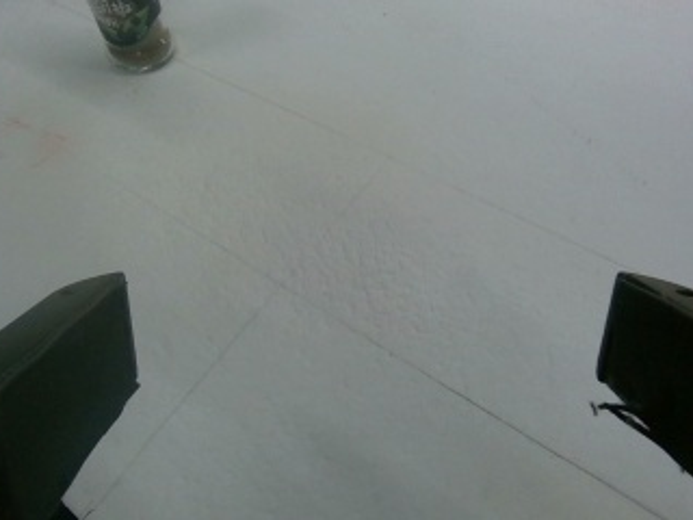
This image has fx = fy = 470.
From where the camera stands, is the spot at pixel (468, 40) or the spot at pixel (124, 495) closer? Format: JSON -> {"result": "spot at pixel (124, 495)"}
what depth is the spot at pixel (146, 317) at
Answer in cm. Format: JSON -> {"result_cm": 19}
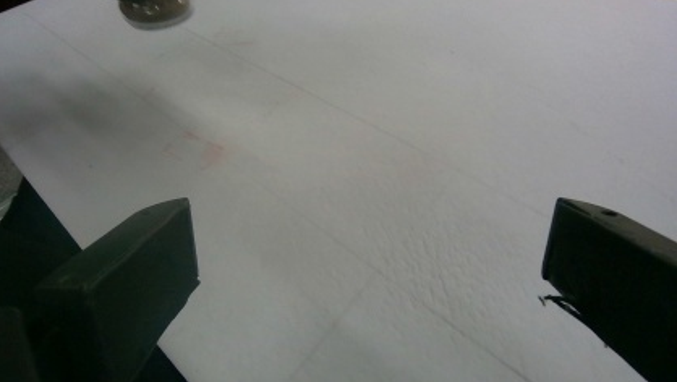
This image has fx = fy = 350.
From where the camera stands, is the spot at pixel (300, 321) or the spot at pixel (225, 141) closer? Format: JSON -> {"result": "spot at pixel (300, 321)"}
what depth is the spot at pixel (146, 256) at
Answer in cm. Format: JSON -> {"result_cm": 7}
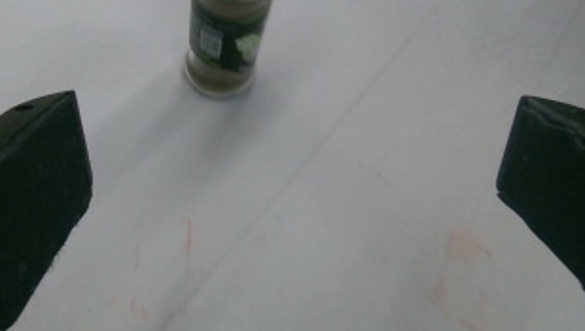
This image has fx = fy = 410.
From where the camera stands, is the spot at pixel (383, 284) or the spot at pixel (307, 33) closer? Format: JSON -> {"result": "spot at pixel (383, 284)"}
what depth is the spot at pixel (394, 72) at
Answer in cm. Format: JSON -> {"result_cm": 27}
